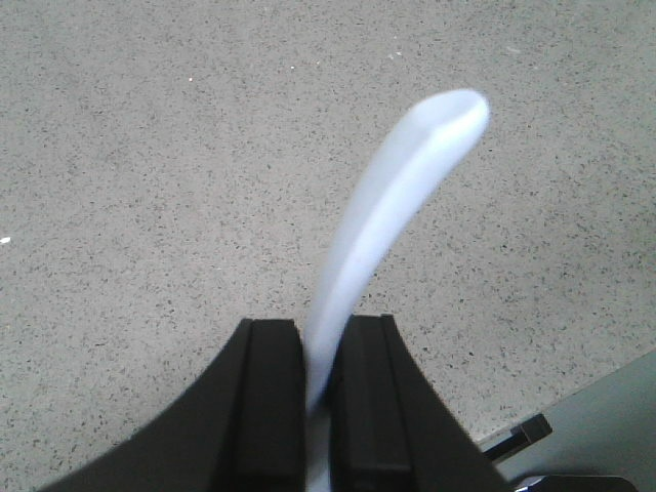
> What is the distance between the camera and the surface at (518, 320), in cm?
33.5
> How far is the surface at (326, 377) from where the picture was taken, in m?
0.104
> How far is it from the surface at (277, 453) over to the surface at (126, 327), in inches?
11.4
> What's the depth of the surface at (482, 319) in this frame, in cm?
33.5
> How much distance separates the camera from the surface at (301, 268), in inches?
13.9
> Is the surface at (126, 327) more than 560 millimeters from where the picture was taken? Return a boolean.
False
